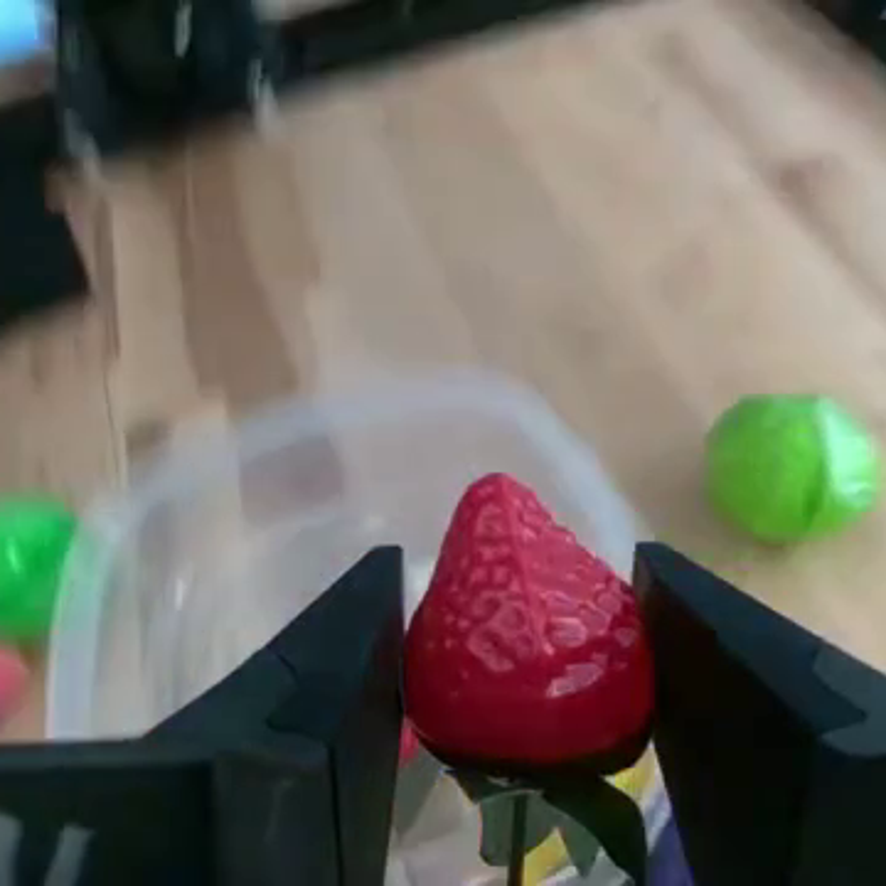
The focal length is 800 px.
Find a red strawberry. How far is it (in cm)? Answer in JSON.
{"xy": [527, 653], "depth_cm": 8.4}
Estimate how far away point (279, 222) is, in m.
0.429
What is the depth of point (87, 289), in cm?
40.9
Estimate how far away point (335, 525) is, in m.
0.305
